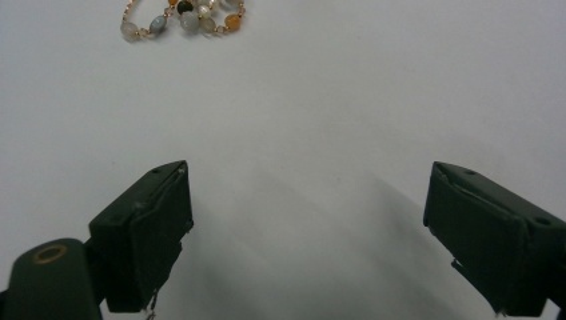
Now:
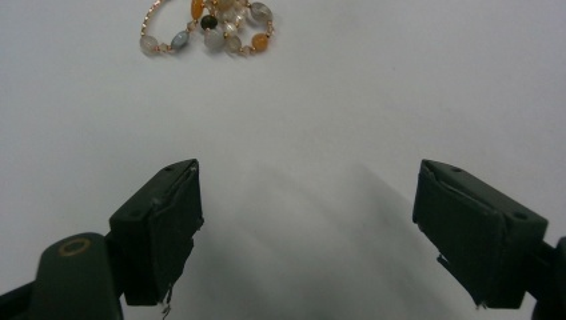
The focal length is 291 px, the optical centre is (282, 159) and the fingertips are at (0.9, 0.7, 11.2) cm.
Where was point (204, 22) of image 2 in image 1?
[181, 7]
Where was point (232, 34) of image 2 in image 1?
[206, 15]
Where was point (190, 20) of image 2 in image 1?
[167, 6]
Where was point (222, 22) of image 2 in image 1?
[197, 7]
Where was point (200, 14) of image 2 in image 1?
[177, 1]
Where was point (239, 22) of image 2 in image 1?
[212, 4]
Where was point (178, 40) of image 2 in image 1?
[155, 24]
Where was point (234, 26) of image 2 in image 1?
[207, 7]
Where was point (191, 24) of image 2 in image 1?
[168, 10]
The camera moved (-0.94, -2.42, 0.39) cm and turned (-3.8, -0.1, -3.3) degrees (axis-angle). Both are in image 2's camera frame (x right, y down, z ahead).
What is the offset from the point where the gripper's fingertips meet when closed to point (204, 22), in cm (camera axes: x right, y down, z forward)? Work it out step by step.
In image 1: (181, 7)
Lens distortion: small
Without the rotation = (181, 7) rotated by (3.8, 0.1, 3.3) degrees = (187, -24)
Parallax in y = -24 - 22 = -46 px
Pixels from centre = -24 - 159 = -183 px
Depth = (focal length × move down - pixels from centre × move ahead) / parallax = (291 × (-2.42) - (-183) × 0.39) / (-46) = (-704.22 - (-71.37)) / (-46) = -632.85 / (-46) = 13.8 cm
Right of the camera = (x - centre x) × depth / focal length = (204 - 282) × 13.8 / 291 = -3.7 cm
Down from the camera = (y - centre y) × depth / focal length = (22 - 159) × 13.8 / 291 = -6.5 cm
From the fingertips = (right, down, depth) - fingertips = (-3.7, -6.5, 13.8) - (0.9, 0.7, 11.2) = (-4.6, -7.2, 2.6) cm
Would closing now pinch that exact spot? no
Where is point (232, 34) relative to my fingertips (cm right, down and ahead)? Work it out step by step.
In image 1: (206, 15)
Lens distortion: small
Without the rotation = (206, 15) rotated by (3.8, 0.1, 3.3) degrees = (213, -14)
Parallax in y = -14 - 34 = -48 px
Pixels from centre = -14 - 159 = -173 px
Depth = (focal length × move down - pixels from centre × move ahead) / parallax = (291 × (-2.42) - (-173) × 0.39) / (-48) = (-704.22 - (-67.47)) / (-48) = -636.75 / (-48) = 13.3 cm
Right of the camera = (x - centre x) × depth / focal length = (232 - 282) × 13.3 / 291 = -2.3 cm
Down from the camera = (y - centre y) × depth / focal length = (34 - 159) × 13.3 / 291 = -5.7 cm
From the fingertips = (right, down, depth) - fingertips = (-2.3, -5.7, 13.3) - (0.9, 0.7, 11.2) = (-3.2, -6.4, 2.1) cm
Would closing now pinch that exact spot? no
